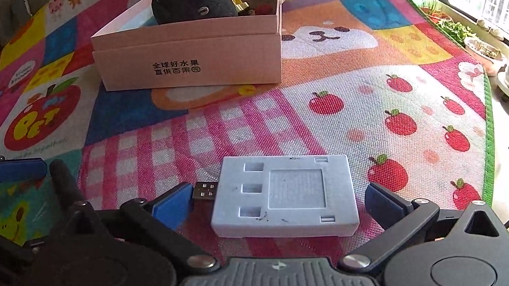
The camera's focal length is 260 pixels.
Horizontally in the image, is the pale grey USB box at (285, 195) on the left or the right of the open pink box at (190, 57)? right
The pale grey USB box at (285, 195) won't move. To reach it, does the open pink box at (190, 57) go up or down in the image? down
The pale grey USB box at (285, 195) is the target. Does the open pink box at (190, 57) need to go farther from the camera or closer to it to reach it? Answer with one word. closer
